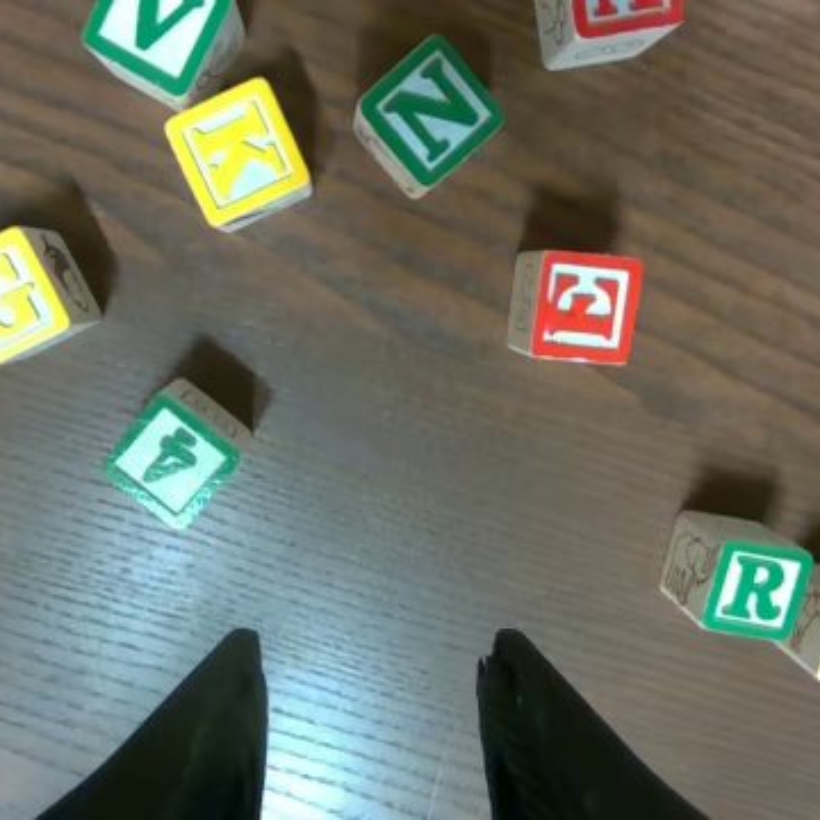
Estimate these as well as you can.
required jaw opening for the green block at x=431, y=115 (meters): 0.032
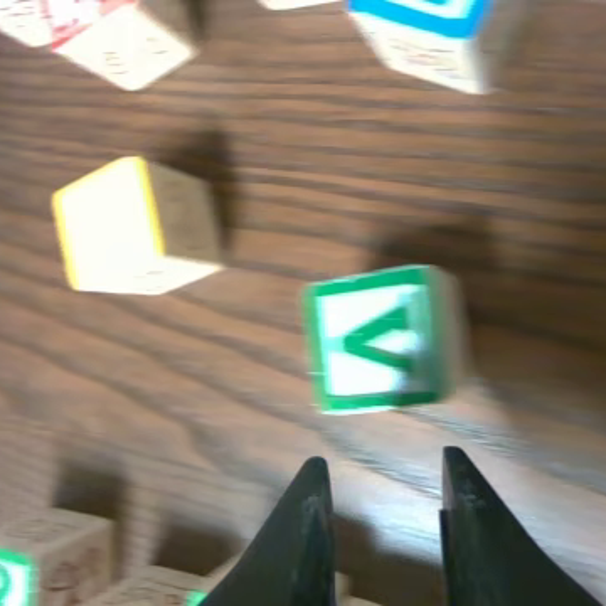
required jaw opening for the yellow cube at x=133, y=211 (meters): 0.042
